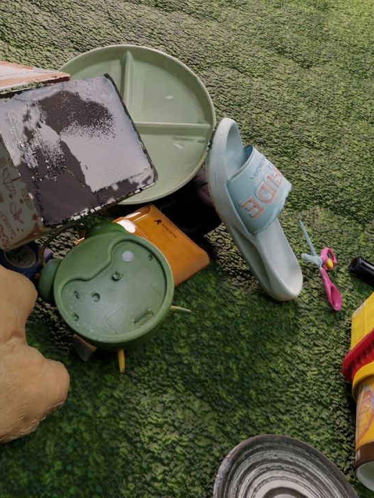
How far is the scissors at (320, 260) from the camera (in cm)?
84.4
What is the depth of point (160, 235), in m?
0.707
